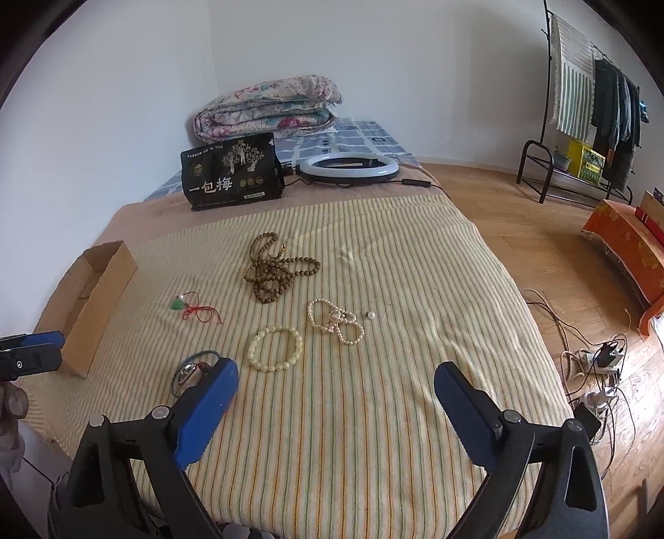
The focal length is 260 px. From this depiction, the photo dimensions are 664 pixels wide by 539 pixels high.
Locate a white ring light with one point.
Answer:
[349,167]

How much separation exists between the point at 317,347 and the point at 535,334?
275mm

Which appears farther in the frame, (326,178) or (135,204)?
(135,204)

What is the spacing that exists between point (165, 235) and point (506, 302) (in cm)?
63.8

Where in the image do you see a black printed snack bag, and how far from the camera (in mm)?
(233, 173), 491 mm

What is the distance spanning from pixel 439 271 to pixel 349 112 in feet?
5.128

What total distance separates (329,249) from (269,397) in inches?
8.90

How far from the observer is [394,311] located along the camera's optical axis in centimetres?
28.6

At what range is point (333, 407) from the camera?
213mm

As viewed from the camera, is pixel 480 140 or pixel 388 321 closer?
pixel 388 321

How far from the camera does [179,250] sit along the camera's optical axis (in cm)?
41.1

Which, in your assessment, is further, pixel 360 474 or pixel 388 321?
pixel 388 321

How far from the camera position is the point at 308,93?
0.913m

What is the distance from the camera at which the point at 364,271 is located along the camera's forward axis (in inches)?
13.16

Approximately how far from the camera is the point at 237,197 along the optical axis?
51.6 centimetres

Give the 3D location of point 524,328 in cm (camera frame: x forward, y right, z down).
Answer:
(25.4, 24.2, 5.1)

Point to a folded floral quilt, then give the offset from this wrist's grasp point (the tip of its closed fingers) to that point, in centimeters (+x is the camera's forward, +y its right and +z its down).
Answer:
[268, 105], offset (84.3, -31.6, -92.0)

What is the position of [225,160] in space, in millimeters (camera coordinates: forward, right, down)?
(476, -239, -283)

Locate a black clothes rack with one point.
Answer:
(547,69)

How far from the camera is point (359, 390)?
224mm

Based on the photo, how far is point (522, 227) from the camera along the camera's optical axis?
100.2 centimetres
